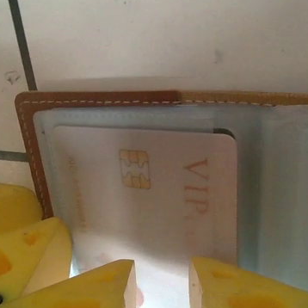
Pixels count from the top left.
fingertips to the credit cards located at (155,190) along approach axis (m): 0.010
